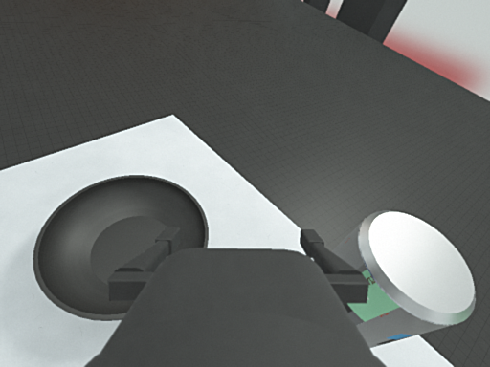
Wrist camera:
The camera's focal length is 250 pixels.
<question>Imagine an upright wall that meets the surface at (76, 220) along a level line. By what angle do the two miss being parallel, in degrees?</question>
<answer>approx. 45 deg</answer>
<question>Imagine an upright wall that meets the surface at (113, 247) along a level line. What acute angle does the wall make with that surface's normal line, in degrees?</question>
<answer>approx. 0 deg</answer>
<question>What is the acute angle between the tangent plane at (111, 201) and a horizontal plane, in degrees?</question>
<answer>approx. 40 deg</answer>
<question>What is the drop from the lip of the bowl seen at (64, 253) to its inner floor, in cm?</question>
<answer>approx. 2.9 cm</answer>
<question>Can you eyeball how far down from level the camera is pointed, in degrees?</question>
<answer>approx. 47 deg</answer>
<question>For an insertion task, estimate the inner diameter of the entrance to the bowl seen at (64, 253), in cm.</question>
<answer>approx. 12.3 cm</answer>
